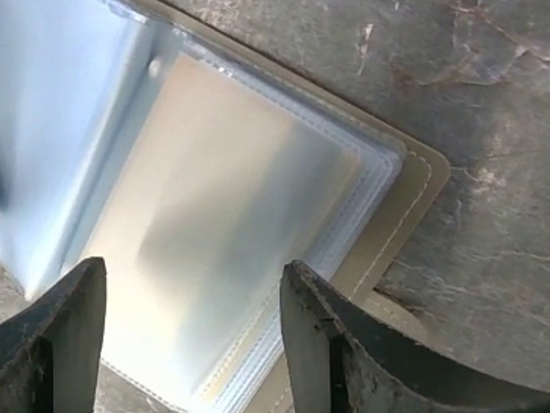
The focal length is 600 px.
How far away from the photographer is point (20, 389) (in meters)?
0.075

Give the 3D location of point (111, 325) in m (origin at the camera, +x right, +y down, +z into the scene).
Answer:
(-0.051, 0.037, 0.180)

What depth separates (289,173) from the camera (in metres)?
0.155

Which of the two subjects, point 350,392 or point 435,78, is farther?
point 435,78

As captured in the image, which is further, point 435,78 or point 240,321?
point 240,321

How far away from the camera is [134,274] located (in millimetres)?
174

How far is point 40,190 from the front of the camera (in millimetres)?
174

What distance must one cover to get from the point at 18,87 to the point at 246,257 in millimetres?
83

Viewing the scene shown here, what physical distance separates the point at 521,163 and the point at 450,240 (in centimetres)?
2.5

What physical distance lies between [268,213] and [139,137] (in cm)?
4.2

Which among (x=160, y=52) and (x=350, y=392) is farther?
(x=160, y=52)

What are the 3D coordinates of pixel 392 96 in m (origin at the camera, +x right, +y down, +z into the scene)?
(0.029, -0.027, 0.153)

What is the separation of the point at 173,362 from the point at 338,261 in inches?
2.35

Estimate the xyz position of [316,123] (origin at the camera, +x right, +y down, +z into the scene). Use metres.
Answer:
(0.010, -0.021, 0.151)

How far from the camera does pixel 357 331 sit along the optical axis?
10.0 cm

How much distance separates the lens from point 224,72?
155 millimetres

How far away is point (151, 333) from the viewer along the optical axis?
17.7 cm

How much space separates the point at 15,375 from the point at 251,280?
9.4cm

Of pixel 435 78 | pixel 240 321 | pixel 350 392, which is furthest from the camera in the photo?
pixel 240 321

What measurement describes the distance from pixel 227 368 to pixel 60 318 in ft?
0.271

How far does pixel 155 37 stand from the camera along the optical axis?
0.505 ft

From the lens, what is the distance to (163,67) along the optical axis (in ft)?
0.513

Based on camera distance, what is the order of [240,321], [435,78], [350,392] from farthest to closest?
[240,321], [435,78], [350,392]
